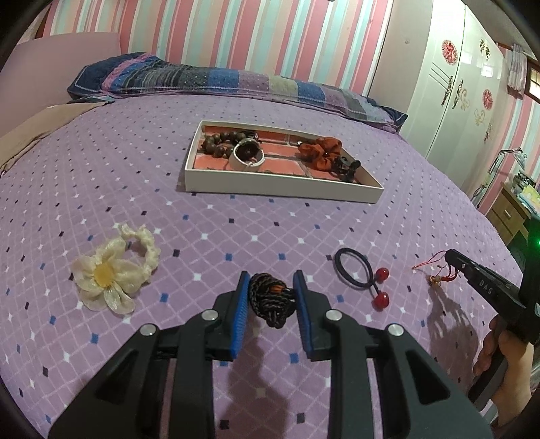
Input: Compared with the orange scrunchie at column 319, row 152, is the white tray at column 270, row 184 farther from the camera?
a: Yes b: No
Output: b
Input: What depth would a depth sensor at the camera report for the black clip at column 348, row 167?
a: 378 mm b: 212 mm c: 673 mm
Output: a
Input: Tell me how far into the scene the striped pillow at column 236, row 84 sits, measured from the camera.
a: 411 mm b: 903 mm
Output: b
Input: Checking: how far is the orange scrunchie at column 319, row 152 from the black clip at column 348, row 167?
a: 64 mm b: 139 mm
Output: a
